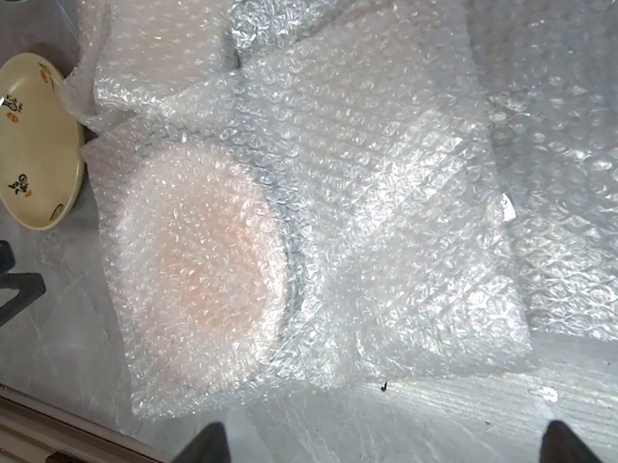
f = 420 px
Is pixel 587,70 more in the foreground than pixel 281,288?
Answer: yes
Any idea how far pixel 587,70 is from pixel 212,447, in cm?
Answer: Around 21.4 centimeters, point to point.
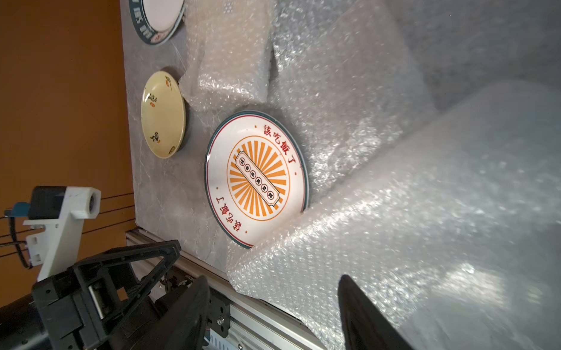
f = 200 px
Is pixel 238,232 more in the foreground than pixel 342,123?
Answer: no
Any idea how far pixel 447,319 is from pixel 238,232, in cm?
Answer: Around 25.6 centimeters, point to point.
